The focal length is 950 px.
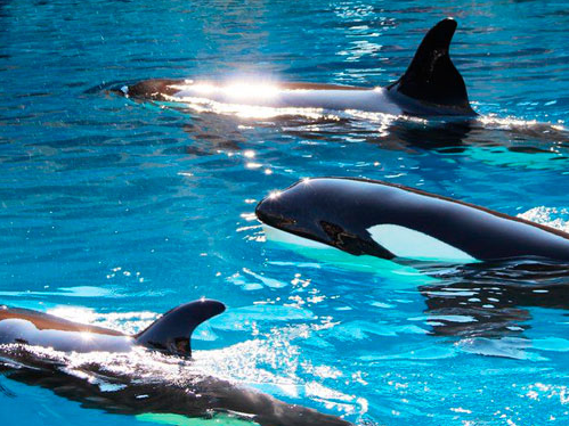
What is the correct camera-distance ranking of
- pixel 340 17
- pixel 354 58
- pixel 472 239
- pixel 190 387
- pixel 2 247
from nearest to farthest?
pixel 190 387 < pixel 472 239 < pixel 2 247 < pixel 354 58 < pixel 340 17

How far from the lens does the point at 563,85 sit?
12.2 metres

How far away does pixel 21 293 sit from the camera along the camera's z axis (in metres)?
5.85

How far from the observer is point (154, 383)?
425 centimetres

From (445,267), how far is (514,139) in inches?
136

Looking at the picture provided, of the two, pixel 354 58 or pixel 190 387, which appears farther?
pixel 354 58

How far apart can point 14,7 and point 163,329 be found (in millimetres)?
24819

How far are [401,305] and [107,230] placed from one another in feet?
8.12

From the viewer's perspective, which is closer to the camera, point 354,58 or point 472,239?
point 472,239

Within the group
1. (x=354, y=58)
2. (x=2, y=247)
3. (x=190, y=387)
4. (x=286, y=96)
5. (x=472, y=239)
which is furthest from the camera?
(x=354, y=58)

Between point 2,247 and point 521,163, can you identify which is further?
point 521,163

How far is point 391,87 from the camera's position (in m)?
10.1

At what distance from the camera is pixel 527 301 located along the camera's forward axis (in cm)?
527

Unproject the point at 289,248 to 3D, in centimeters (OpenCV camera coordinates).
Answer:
(3, 24, 645)

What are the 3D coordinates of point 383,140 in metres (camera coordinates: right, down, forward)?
(0.96, -0.70, 9.24)

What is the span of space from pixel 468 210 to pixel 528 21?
13.9 meters

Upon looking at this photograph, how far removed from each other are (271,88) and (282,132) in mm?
1184

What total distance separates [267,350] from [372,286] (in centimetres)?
114

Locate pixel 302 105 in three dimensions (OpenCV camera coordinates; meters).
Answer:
(0.20, -1.16, 10.24)

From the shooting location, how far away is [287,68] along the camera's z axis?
14.9 metres

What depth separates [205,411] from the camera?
4.03m

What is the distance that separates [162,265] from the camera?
6.26m

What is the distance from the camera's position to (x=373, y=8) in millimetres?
22317
